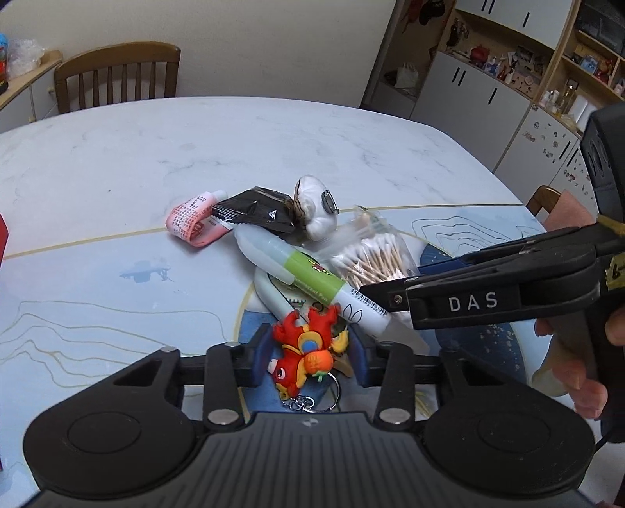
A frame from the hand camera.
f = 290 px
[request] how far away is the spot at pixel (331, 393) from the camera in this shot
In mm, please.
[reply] about 157 millimetres
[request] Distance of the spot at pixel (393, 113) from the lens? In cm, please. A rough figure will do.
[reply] about 250 centimetres
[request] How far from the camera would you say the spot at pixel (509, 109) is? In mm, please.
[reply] about 1468 millimetres
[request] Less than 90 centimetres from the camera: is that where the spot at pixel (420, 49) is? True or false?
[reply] false
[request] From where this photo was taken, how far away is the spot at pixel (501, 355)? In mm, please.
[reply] about 202 millimetres
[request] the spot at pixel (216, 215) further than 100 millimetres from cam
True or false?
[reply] true
